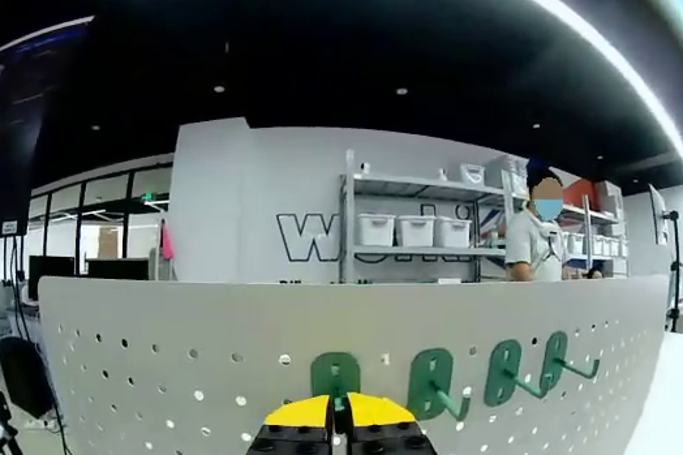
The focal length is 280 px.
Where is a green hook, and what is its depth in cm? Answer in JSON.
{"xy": [334, 376], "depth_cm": 13.2}
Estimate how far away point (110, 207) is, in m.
2.98
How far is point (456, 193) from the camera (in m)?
2.45
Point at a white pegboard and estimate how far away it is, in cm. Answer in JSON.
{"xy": [174, 364], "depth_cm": 13.0}
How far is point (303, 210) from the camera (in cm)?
264.9
